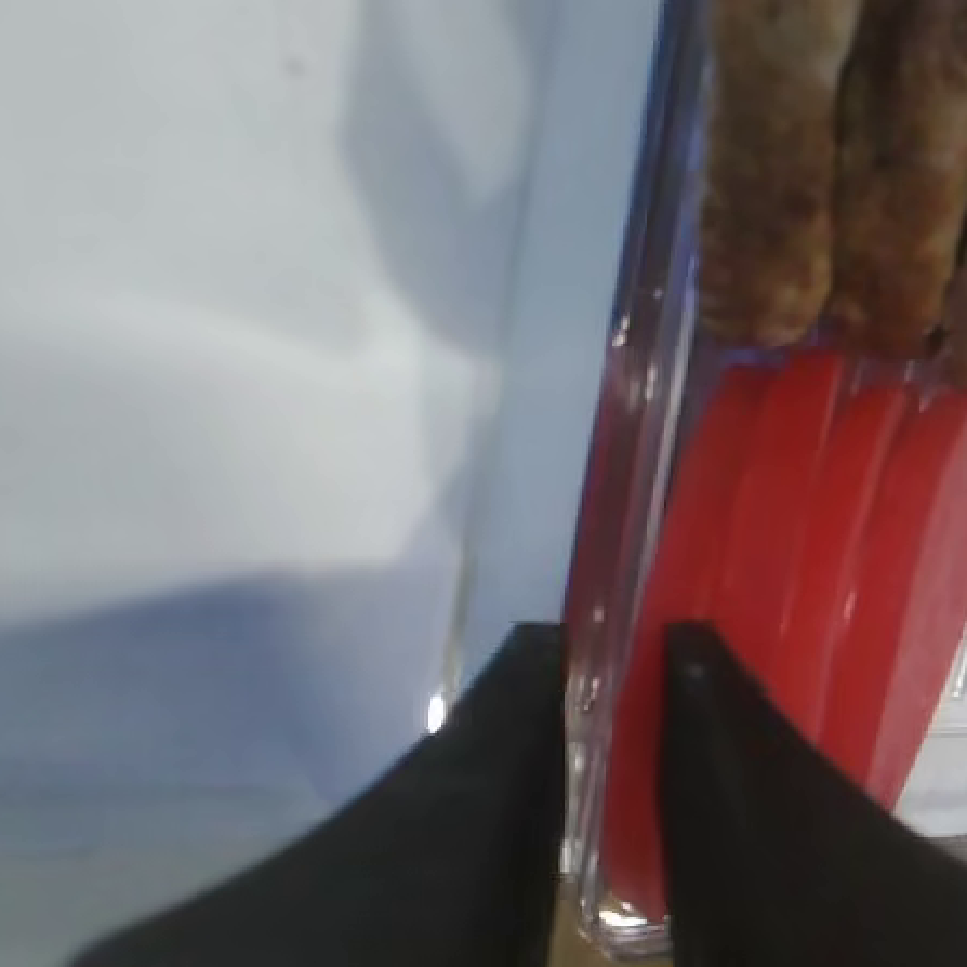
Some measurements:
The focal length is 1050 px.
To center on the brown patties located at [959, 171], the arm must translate right.
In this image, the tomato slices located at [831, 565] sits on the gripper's right.
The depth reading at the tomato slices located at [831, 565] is 13.5 centimetres.
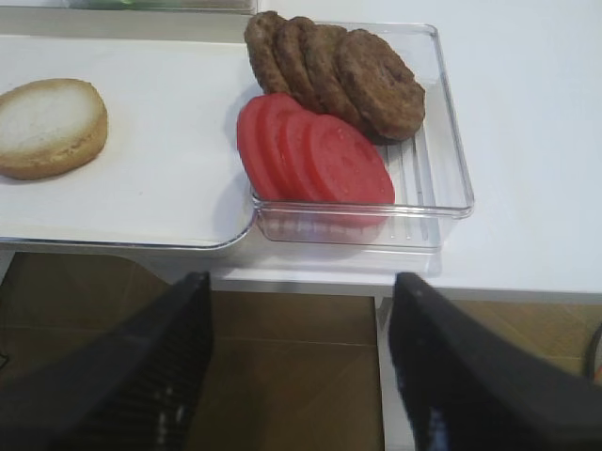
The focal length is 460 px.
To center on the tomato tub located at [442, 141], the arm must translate right.
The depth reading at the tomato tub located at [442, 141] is 36.5 centimetres.
